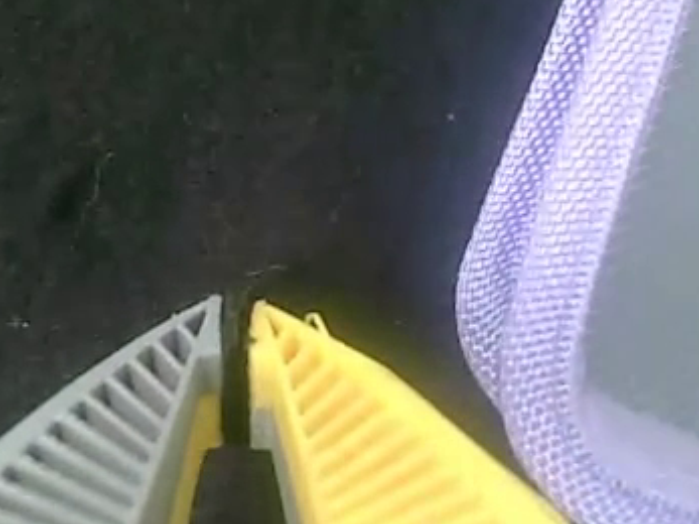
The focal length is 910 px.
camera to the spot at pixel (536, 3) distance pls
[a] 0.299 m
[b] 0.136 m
[b] 0.136 m
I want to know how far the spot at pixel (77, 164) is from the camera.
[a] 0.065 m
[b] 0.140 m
[b] 0.140 m
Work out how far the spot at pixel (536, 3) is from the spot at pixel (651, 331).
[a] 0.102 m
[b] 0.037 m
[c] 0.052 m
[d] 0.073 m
[c] 0.052 m
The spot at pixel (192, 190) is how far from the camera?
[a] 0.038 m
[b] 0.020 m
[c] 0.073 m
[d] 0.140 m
[d] 0.140 m
